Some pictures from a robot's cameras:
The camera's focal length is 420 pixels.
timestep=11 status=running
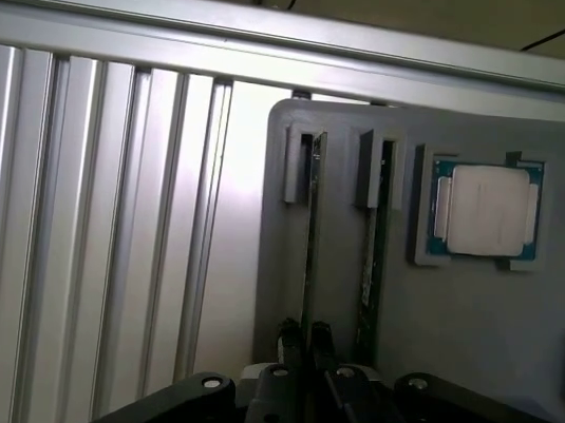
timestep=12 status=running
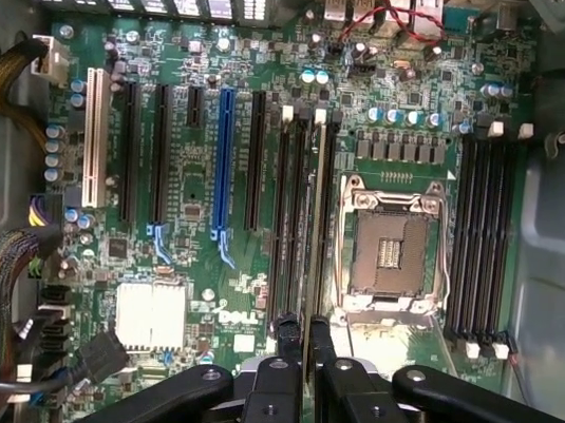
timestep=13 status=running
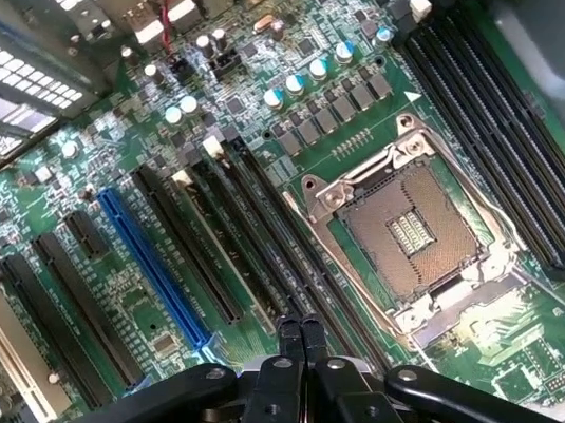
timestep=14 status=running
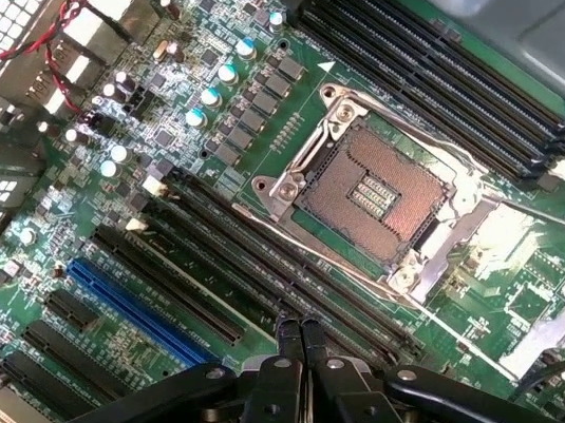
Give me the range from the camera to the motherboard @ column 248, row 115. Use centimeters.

Roughly 20 cm.

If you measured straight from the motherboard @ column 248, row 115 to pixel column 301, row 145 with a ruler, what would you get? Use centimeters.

Estimated: 3 cm.

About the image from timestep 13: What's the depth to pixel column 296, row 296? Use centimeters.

Around 21 cm.

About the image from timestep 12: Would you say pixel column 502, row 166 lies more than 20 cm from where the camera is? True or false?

True

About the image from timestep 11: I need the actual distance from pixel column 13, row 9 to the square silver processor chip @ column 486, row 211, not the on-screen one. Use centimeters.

roughly 25 cm

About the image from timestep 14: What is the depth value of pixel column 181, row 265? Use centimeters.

Roughly 20 cm.

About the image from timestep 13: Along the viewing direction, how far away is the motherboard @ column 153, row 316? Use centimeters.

Roughly 21 cm.

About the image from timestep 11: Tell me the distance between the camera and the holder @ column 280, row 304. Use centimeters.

About 20 cm from the camera.

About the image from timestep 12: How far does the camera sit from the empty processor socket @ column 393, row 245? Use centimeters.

It's 29 cm away.

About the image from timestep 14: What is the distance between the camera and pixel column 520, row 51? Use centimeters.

Looks like 20 cm.

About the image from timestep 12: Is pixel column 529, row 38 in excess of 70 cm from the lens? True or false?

False

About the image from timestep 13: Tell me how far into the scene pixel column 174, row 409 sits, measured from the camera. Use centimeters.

Around 9 cm.

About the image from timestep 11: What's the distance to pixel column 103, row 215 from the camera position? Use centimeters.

About 20 cm.

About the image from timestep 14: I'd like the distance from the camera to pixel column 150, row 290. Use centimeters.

Looks like 21 cm.

